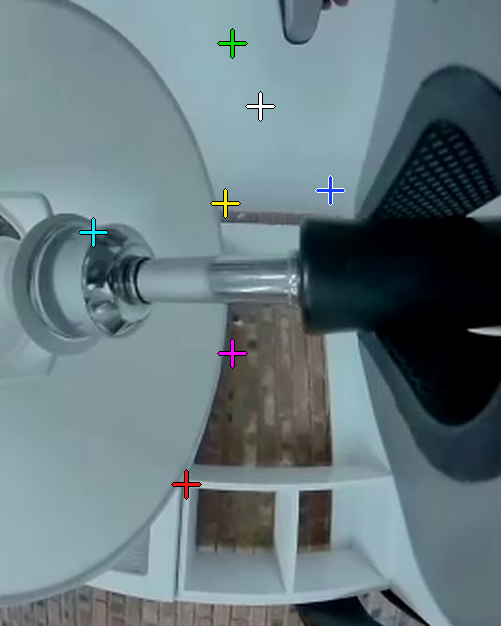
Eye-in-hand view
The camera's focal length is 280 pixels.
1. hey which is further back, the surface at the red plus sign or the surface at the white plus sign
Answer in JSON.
{"estimate": "surface at the white plus sign"}
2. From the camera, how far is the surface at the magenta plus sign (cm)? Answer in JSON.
{"estimate_cm": 98.8}
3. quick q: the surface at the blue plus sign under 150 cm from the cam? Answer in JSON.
{"estimate": true}
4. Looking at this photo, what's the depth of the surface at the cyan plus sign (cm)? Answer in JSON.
{"estimate_cm": 9.5}
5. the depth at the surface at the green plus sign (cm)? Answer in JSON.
{"estimate_cm": 57.1}
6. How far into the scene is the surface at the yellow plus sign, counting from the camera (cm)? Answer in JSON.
{"estimate_cm": 116.2}
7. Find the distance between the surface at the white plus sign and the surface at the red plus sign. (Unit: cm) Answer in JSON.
{"estimate_cm": 106.1}
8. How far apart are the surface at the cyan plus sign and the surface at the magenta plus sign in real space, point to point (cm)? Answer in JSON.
{"estimate_cm": 91.0}
